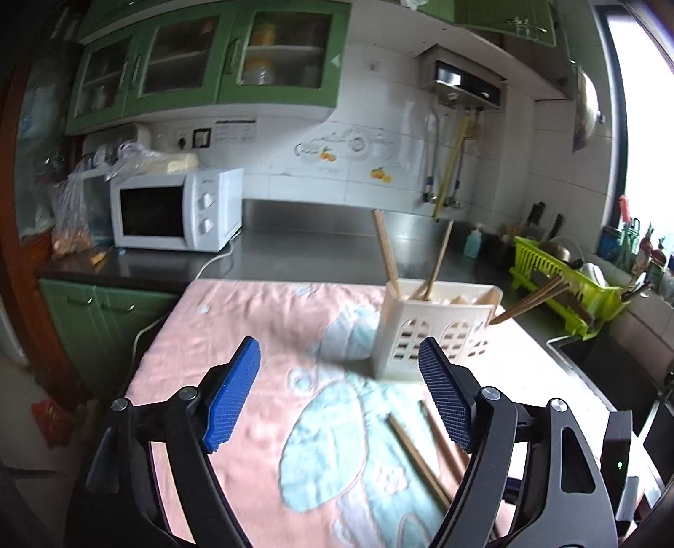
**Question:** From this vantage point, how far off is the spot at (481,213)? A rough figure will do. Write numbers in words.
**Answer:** one hundred eleven centimetres

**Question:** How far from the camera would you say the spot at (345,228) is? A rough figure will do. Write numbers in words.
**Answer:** one hundred thirteen centimetres

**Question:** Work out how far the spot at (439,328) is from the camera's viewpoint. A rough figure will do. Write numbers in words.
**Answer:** thirty-two centimetres

